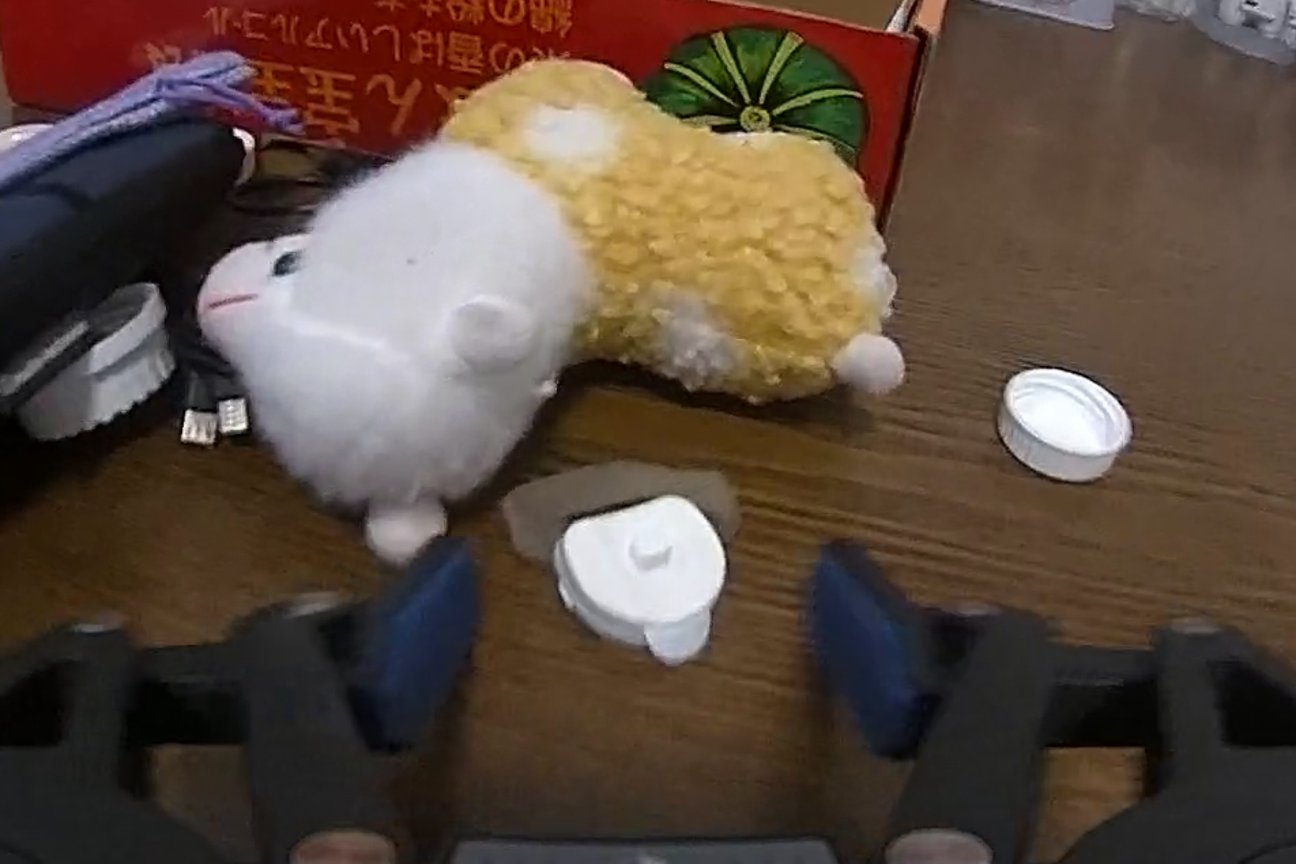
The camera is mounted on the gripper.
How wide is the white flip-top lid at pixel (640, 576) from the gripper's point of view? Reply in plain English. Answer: About 0.028 metres, judging by the image.
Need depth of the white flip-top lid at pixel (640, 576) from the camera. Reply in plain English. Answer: That's 0.164 metres.
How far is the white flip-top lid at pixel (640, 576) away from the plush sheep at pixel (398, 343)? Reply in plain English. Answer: roughly 0.055 metres
